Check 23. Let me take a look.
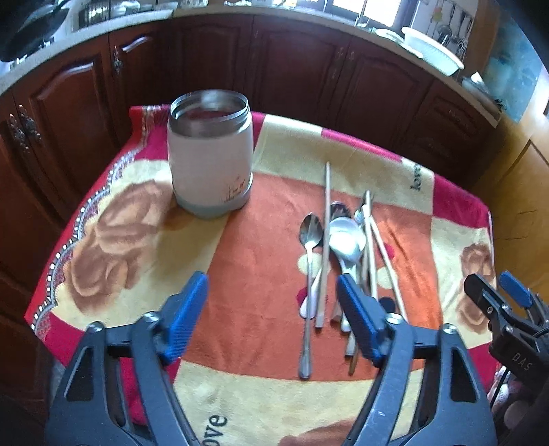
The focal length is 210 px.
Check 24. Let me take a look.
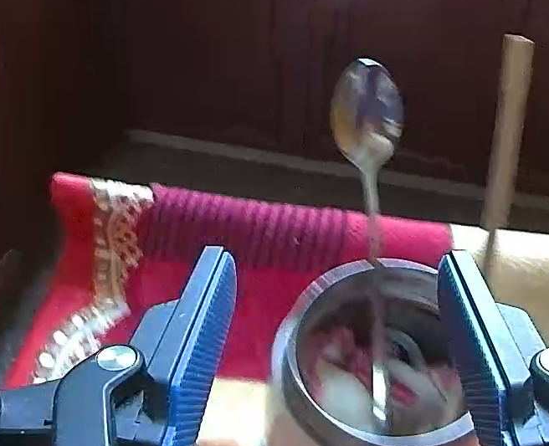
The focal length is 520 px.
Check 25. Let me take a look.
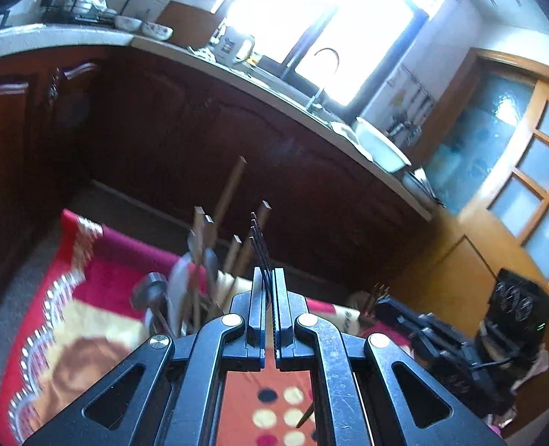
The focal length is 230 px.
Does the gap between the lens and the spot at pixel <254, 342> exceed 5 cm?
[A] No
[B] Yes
B
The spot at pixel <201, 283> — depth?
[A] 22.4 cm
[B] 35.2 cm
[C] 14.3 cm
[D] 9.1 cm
A
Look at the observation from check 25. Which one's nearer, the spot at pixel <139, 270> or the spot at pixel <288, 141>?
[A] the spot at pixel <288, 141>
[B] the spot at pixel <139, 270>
B
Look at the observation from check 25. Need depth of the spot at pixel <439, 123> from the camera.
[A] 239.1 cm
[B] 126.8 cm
B
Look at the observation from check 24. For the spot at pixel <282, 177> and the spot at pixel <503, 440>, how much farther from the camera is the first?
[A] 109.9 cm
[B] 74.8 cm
A
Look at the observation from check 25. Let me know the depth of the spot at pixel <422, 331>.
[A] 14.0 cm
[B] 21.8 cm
A
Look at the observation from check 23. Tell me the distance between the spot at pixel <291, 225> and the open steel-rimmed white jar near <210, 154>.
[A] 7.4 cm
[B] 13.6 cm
B
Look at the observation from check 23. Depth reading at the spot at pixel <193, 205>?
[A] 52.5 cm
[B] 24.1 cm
B
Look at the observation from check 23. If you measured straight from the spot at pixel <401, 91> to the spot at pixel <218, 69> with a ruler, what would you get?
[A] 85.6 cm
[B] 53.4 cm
A
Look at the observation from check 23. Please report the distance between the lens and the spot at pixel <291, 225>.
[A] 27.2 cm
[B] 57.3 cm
A
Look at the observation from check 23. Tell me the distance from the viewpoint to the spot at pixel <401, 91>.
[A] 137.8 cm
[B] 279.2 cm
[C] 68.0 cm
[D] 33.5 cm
C
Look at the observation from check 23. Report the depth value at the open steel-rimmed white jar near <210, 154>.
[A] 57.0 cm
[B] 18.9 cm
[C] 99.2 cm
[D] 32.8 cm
B
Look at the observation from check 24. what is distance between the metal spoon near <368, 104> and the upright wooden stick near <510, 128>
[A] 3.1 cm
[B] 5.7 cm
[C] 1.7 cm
B
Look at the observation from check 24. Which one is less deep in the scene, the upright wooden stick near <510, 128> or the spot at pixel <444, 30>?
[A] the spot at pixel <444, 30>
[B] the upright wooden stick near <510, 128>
B
